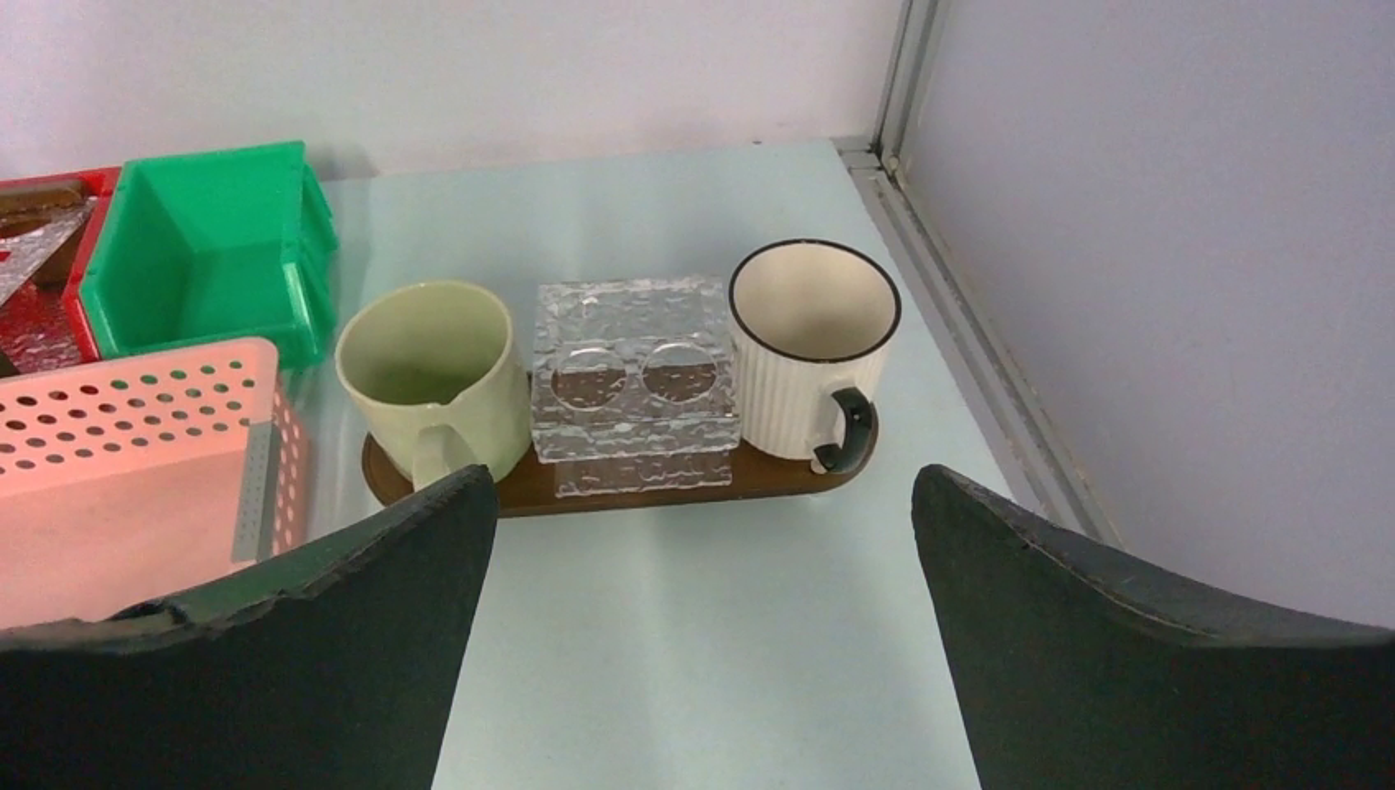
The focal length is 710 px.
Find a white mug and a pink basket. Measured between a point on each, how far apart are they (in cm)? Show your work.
White mug: at (816, 300), depth ≈ 40.0 cm
Pink basket: at (142, 460), depth ≈ 42.7 cm
Offset across the image ≈ 41.6 cm
Depth offset = 42.7 - 40.0 = 2.7 cm
Straight-line distance = √(offset across the image² + depth offset²) = √(41.6² + 2.7²) = 41.7 cm
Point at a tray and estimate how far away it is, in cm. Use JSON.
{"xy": [767, 476], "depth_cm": 40.6}
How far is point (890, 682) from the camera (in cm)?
36.3
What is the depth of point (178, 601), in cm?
7.9
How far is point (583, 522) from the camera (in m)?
0.415
